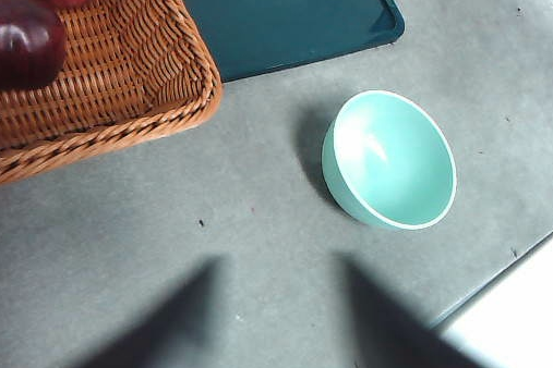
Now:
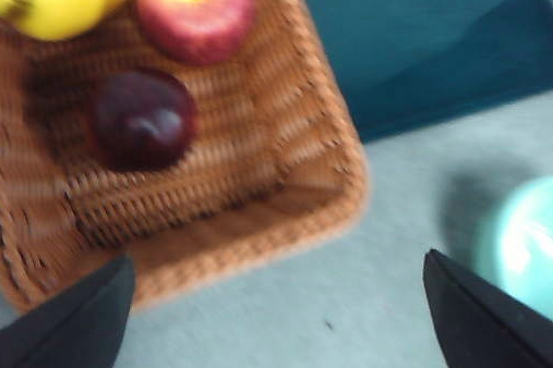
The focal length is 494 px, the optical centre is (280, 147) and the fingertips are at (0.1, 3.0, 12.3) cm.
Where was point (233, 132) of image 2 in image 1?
[103, 63]
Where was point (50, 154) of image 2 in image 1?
out of view
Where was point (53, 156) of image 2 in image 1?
out of view
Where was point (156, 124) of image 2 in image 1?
[26, 32]
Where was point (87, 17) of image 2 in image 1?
out of view
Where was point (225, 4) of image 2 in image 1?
out of view
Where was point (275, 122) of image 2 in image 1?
[139, 53]
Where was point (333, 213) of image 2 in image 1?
[190, 107]
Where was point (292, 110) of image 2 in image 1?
[153, 39]
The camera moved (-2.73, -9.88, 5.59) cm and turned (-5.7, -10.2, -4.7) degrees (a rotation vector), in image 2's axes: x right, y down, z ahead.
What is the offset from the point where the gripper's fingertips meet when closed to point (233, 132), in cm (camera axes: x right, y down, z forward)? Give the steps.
Same point in image 1: (103, 63)
Lens distortion: small
Corrected for the turn = (103, 63) rotated by (5.7, 10.2, 4.7) degrees = (203, 6)
Parallax in y = 6 − 132 = -126 px
Pixels from centre = 6 − 147 = -141 px
Depth = (focal length × move down − pixels from centre × move ahead) ÷ parallax = (494 × (-9.88) − (-141) × 5.59) ÷ (-126) = (-4880.72 − (-788.19)) ÷ (-126) = -4092.53 ÷ (-126) = 32.5 cm
Right of the camera = (x − centre x) × depth ÷ focal length = (233 − 280) × 32.5 ÷ 494 = -3.1 cm
Down from the camera = (y − centre y) × depth ÷ focal length = (132 − 147) × 32.5 ÷ 494 = -1.0 cm
From the fingertips = (right, down, depth) − fingertips = (-3.1, -1.0, 32.5) − (0.1, 3.0, 12.3) = (-3.2, -4.0, 20.2) cm
Would closing now pinch that exact spot? no
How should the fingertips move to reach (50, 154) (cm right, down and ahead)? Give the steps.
Same point in image 1: out of view, so can't triangulate
Depth ≈ 28.8 cm
Right of the camera = (x − centre x) × depth ÷ focal length = (50 − 280) × 28.8 ÷ 494 = -13.4 cm
Down from the camera = (y − centre y) × depth ÷ focal length = (154 − 147) × 28.8 ÷ 494 = 0.4 cm
From the fingertips = (right, down, depth) − fingertips = (-13.4, 0.4, 28.8) − (0.1, 3.0, 12.3) = (-13.5, -2.6, 16.5) cm
Would closing now pinch that exact spot? no
